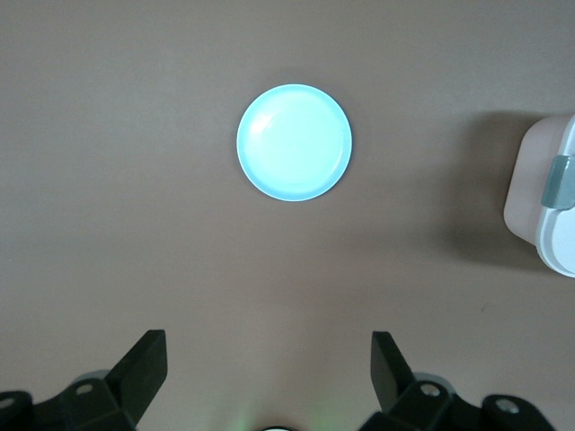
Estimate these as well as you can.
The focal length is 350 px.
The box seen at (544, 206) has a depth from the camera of 43.7 cm.
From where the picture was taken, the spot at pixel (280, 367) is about 66.8 cm away.
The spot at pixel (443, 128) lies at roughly 56.0 cm from the camera.
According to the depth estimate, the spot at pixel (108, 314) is 66.1 cm from the camera.
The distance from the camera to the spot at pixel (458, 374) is 65.5 cm.
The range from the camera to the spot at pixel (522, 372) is 64.7 cm.
